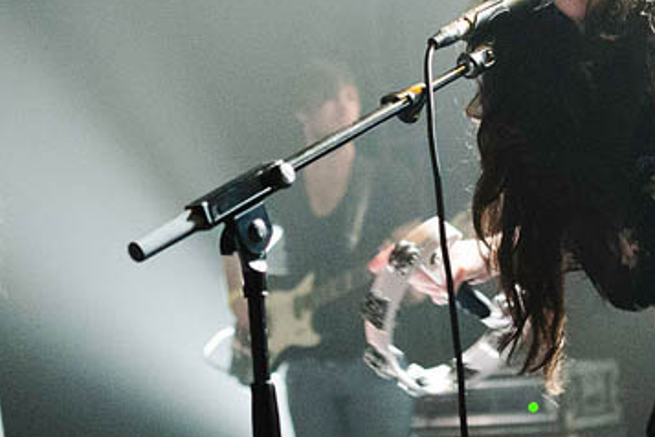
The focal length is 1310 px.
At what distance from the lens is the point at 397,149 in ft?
12.2

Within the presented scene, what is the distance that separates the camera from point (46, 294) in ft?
12.8

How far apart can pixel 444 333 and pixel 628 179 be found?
83.1 inches

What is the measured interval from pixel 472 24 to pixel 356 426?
2.17 m

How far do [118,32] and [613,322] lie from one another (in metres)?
1.69

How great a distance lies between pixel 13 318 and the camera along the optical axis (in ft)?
12.7

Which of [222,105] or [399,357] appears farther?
[222,105]

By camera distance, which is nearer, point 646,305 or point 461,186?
point 646,305

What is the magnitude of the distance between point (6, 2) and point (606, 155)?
2.72 m

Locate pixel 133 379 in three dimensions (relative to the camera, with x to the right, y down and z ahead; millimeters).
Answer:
(-583, 481, 3940)

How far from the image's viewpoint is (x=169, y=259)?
394cm

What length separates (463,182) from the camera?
3575mm

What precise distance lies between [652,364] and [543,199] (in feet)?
6.24

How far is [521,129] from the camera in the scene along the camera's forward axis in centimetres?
182

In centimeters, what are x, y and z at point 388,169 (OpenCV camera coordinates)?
(17, -14, 373)

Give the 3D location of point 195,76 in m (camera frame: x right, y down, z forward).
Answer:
(-0.40, -0.43, 3.96)

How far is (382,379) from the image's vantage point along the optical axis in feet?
11.8

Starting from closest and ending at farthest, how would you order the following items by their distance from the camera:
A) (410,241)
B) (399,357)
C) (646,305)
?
(646,305)
(410,241)
(399,357)

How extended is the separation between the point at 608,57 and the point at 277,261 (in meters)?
2.20

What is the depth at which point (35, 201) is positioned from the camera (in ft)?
12.8

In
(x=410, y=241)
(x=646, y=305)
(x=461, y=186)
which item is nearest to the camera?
(x=646, y=305)

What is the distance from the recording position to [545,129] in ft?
5.84

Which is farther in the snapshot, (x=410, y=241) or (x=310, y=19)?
(x=310, y=19)
